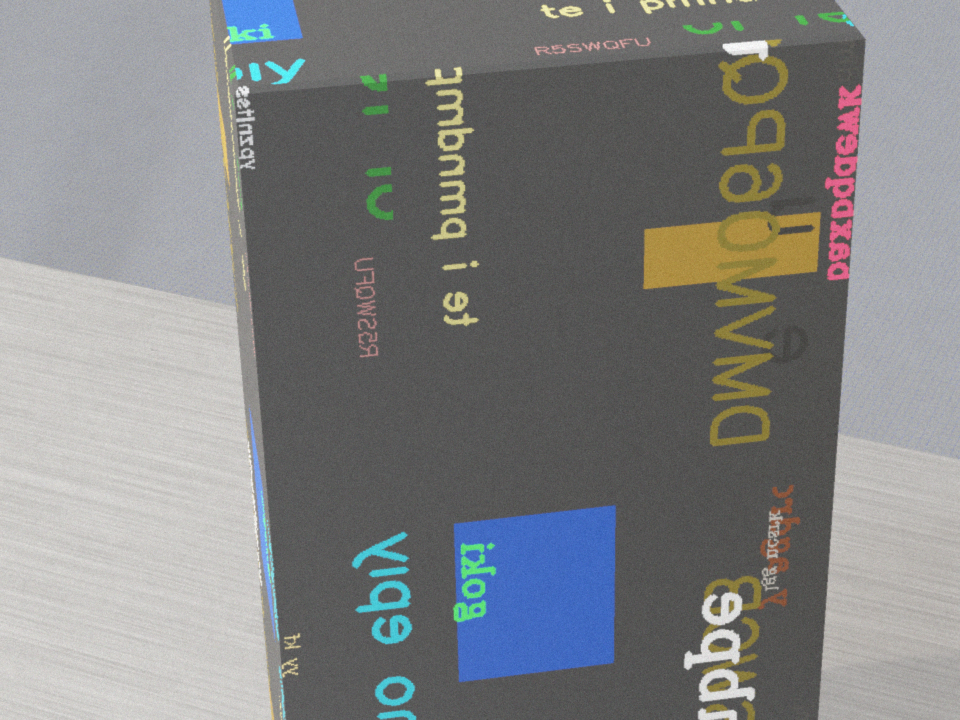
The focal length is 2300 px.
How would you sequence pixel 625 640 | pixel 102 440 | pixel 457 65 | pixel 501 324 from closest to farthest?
pixel 457 65 → pixel 501 324 → pixel 625 640 → pixel 102 440

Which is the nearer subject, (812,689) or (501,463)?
(501,463)

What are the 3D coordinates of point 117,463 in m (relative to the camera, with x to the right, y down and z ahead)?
(-0.087, 0.025, 0.551)

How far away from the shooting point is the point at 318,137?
0.326m

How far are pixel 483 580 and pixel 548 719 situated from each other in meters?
0.032

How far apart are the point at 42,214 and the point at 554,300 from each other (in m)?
2.290

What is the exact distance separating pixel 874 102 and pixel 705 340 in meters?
2.489

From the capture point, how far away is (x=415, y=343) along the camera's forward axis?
34.6 cm

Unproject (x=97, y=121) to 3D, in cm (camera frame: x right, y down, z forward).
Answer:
(-46.3, -28.9, 278.5)

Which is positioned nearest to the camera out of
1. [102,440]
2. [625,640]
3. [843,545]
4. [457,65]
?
[457,65]

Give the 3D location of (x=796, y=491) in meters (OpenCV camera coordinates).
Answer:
(0.051, 0.021, 0.372)

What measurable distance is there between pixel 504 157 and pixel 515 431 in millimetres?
47

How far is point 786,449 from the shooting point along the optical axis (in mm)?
368

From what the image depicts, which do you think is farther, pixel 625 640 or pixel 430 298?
pixel 625 640

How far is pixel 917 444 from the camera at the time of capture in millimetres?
2137

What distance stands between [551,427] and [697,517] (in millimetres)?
31

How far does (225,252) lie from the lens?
2490 millimetres

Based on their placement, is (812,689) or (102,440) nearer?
(812,689)

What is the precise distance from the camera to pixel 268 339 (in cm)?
34.2

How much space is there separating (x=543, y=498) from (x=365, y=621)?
36 millimetres

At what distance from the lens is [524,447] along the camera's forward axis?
35.9cm

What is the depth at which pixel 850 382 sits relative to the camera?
2234 millimetres

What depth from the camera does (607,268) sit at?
1.133 feet
